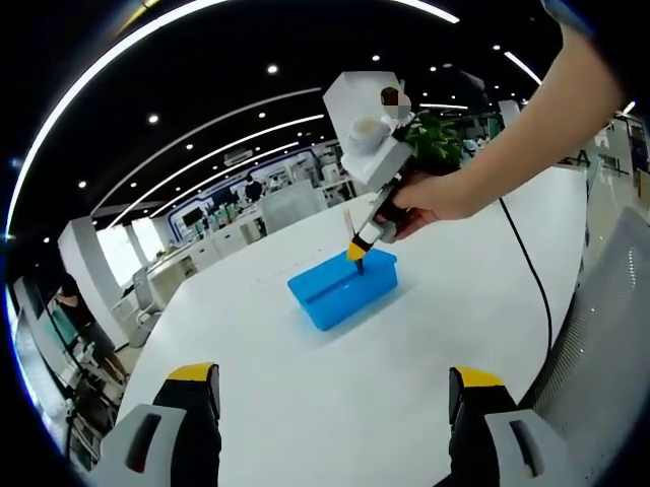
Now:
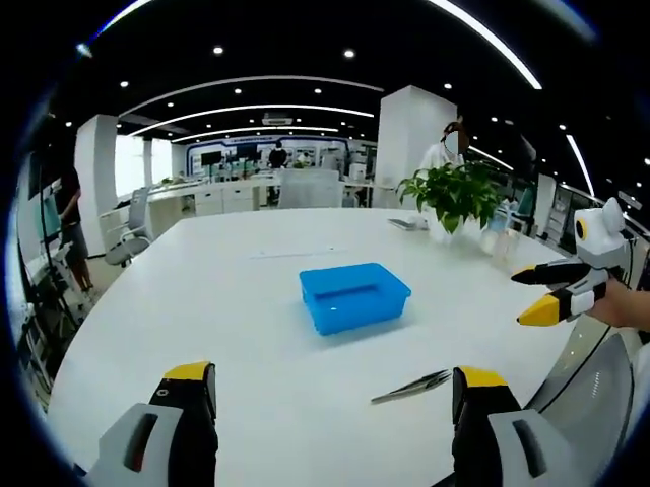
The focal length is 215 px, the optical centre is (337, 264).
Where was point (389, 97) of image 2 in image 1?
[329, 92]
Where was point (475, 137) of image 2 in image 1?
[425, 93]
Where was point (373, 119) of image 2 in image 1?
[324, 118]
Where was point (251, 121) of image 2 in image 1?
[215, 168]
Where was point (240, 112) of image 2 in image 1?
[200, 164]
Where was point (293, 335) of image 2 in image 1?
[297, 340]
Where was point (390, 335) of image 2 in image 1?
[390, 306]
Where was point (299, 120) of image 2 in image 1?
[258, 148]
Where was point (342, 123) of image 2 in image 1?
[299, 134]
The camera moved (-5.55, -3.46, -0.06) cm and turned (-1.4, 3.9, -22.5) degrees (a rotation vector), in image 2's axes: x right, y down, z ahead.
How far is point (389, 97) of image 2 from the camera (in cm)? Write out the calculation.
In image 1: (329, 92)
Lens distortion: too large to triangulate
Estimated depth ≈ 282.8 cm
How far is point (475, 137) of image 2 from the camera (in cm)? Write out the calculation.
In image 1: (425, 93)
Lens distortion: too large to triangulate
Estimated depth ≈ 349.2 cm
